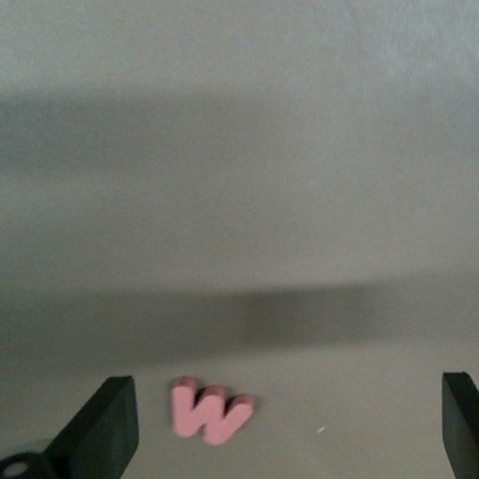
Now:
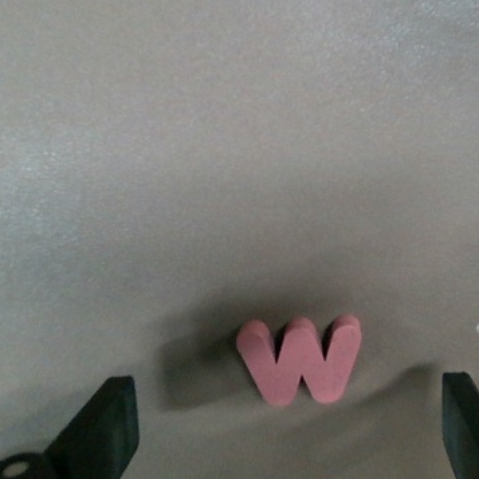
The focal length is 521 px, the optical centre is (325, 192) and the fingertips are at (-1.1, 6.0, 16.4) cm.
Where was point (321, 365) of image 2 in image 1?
[219, 421]
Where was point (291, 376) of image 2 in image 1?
[199, 421]
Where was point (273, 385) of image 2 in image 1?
[185, 423]
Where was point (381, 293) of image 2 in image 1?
[273, 389]
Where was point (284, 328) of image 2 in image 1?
[204, 389]
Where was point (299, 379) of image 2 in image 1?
[203, 424]
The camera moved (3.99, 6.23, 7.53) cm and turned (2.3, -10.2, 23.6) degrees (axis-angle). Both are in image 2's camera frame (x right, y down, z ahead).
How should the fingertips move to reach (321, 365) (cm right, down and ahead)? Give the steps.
In image 1: (219, 421)
Lens distortion: small
With the camera's turn undone = (219, 421) rotated by (-2.3, 10.2, -23.6) degrees = (415, 450)
Parallax in x = 415 − 321 = 94 px
Pixels from centre = 415 − 325 = 90 px
Depth = (focal length × move right − pixels from centre × move ahead) ÷ parallax = (521 × 3.99 − 90 × 7.53) ÷ 94 = (2078.79 − 677.7) ÷ 94 = 1401.09 ÷ 94 = 14.9 cm
Right of the camera = (x − centre x) × depth ÷ focal length = (321 − 325) × 14.9 ÷ 521 = -0.1 cm
Down from the camera = (y − centre y) × depth ÷ focal length = (365 − 192) × 14.9 ÷ 521 = 4.9 cm
From the fingertips = (right, down, depth) − fingertips = (-0.1, 4.9, 14.9) − (-1.1, 6.0, 16.4) = (1.0, -1.1, -1.5) cm
Would the fingertips close on that exact spot? maybe
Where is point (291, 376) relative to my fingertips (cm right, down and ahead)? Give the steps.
In image 1: (199, 421)
Lens distortion: small
With the camera's turn undone = (199, 421) rotated by (-2.3, 10.2, -23.6) degrees = (396, 456)
Parallax in x = 396 − 291 = 105 px
Pixels from centre = 396 − 325 = 71 px
Depth = (focal length × move right − pixels from centre × move ahead) ÷ parallax = (521 × 3.99 − 71 × 7.53) ÷ 105 = (2078.79 − 534.63) ÷ 105 = 1544.16 ÷ 105 = 14.7 cm
Right of the camera = (x − centre x) × depth ÷ focal length = (291 − 325) × 14.7 ÷ 521 = -1.0 cm
Down from the camera = (y − centre y) × depth ÷ focal length = (376 − 192) × 14.7 ÷ 521 = 5.2 cm
From the fingertips = (right, down, depth) − fingertips = (-1.0, 5.2, 14.7) − (-1.1, 6.0, 16.4) = (0.1, -0.8, -1.7) cm
Would the fingertips close on that exact spot? yes
